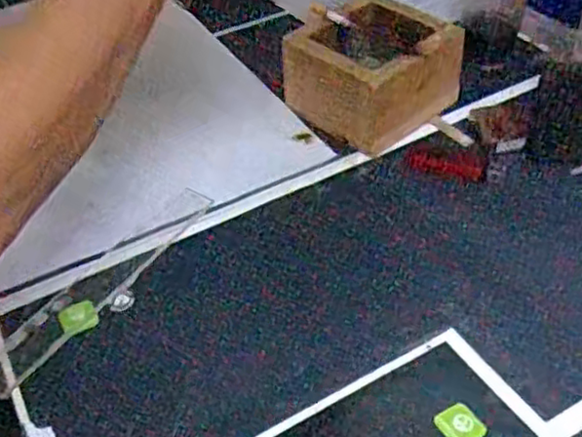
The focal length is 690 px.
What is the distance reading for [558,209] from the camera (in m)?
0.570

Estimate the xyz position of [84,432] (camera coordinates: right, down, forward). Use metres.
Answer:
(-0.132, 0.136, 0.433)

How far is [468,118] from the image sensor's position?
25.19 inches

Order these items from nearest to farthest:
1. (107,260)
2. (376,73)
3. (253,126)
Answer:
(107,260) < (376,73) < (253,126)

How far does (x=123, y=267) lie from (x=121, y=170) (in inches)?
4.36

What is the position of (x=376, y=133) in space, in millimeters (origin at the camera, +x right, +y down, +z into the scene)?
(77, -77, 622)

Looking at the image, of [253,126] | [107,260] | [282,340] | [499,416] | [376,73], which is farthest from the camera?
[253,126]

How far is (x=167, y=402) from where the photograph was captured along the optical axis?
44.5 cm

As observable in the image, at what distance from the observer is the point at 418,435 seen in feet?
1.391

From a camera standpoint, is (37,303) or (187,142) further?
(187,142)

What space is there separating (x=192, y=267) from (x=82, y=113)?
192mm

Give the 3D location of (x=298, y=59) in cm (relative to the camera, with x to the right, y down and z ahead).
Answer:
(0.7, -14.7, 63.3)

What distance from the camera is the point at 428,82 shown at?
2.060 feet

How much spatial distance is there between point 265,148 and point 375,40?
14.0cm

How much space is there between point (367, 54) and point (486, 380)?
0.307 metres

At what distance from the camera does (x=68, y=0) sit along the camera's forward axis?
1.166 feet

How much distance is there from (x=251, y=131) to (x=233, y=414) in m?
0.305

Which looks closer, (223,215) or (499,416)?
(499,416)

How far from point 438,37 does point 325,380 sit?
0.332 meters

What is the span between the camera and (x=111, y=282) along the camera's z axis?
520 millimetres

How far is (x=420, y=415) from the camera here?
433mm

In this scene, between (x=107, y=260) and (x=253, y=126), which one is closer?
(x=107, y=260)

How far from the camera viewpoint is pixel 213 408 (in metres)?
0.439
